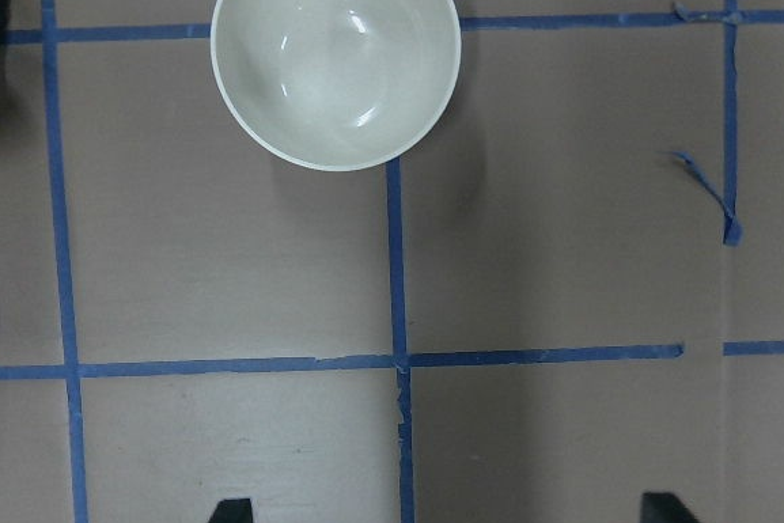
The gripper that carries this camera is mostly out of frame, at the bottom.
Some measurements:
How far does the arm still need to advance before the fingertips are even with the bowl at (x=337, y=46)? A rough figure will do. 300 mm
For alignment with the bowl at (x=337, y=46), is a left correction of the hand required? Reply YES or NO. YES
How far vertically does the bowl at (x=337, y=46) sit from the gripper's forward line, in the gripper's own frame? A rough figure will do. up: 189 mm
